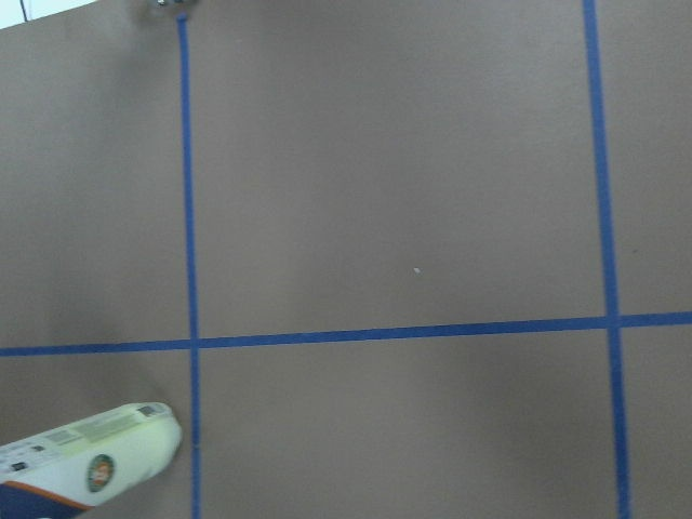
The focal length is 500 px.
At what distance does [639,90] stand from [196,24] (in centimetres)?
43.9

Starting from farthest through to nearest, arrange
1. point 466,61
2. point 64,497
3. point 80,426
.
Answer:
1. point 466,61
2. point 80,426
3. point 64,497

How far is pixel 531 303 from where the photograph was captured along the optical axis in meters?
0.434

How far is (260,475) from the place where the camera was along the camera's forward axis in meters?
0.490

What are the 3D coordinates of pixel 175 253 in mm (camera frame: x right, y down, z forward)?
(-181, -4, 529)

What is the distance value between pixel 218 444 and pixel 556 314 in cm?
34.7

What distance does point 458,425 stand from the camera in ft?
1.459

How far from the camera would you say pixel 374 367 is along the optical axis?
46.7 cm

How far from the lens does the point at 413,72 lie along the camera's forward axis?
18.56 inches

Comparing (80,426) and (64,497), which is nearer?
(64,497)

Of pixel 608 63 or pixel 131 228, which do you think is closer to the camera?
pixel 608 63

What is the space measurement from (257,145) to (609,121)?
32.6cm

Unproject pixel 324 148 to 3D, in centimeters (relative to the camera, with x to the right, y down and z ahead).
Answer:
(-2.1, -10.7, 49.1)

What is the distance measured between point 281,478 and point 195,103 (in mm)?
395

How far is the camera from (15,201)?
1.930 ft

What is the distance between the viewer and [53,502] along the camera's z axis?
356mm

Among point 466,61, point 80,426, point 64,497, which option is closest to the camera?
point 64,497

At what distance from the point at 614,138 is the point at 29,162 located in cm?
62.3

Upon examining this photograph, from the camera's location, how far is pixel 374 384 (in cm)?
46.6

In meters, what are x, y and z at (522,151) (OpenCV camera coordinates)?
(0.156, -0.094, 0.442)

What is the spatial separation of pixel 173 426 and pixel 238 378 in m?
0.082

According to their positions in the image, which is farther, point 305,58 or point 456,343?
point 305,58

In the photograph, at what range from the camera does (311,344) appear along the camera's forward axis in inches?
19.06
